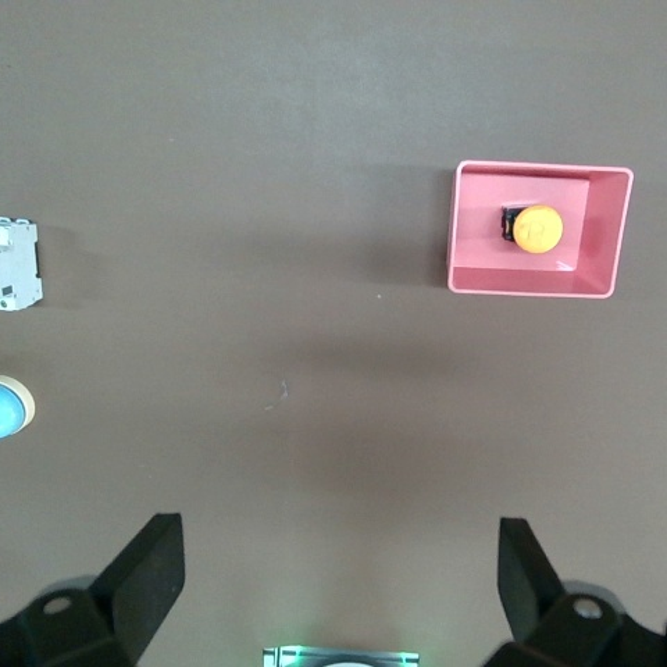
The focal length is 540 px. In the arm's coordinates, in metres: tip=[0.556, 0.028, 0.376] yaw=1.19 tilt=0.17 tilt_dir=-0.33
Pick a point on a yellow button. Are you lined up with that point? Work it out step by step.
Yellow button: pixel (537, 228)
Going straight down, the gripper lands at: (362, 288)
Gap right in the picture: about 0.143 m
Gap up in the picture: about 0.064 m
Picture right, in the arm's axes = (cos(yaw), sin(yaw)) = (cos(1.19), sin(1.19)) = (0.372, 0.928)
Picture up, in the arm's axes = (-sin(yaw), cos(yaw)) = (-0.928, 0.372)
Move = gap right * picture right + gap up * picture up = 0.143 * (0.372, 0.928) + 0.064 * (-0.928, 0.372) = (-0.006, 0.157) m
Goal = tip + move = (0.556, 0.028) + (-0.006, 0.157) = (0.550, 0.185) m
Distance to move = sqrt((-0.006)^2 + 0.157^2) = 0.157 m
Lined up (within 0.02 m)? 0.157 >= 0.02, so no
